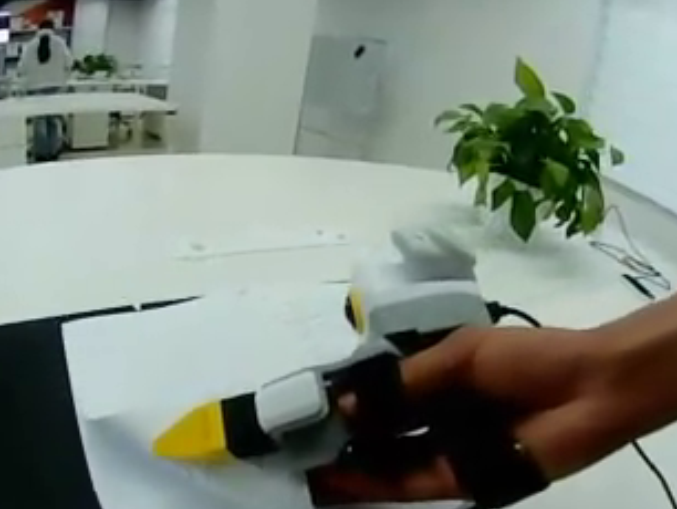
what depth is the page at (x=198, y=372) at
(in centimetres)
34
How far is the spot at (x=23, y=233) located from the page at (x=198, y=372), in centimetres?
39
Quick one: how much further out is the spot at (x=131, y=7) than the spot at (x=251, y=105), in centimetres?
356
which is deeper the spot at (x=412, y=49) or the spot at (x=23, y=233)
spot at (x=412, y=49)
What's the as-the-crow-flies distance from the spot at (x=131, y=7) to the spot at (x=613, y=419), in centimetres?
837
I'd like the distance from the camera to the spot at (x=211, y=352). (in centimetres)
37
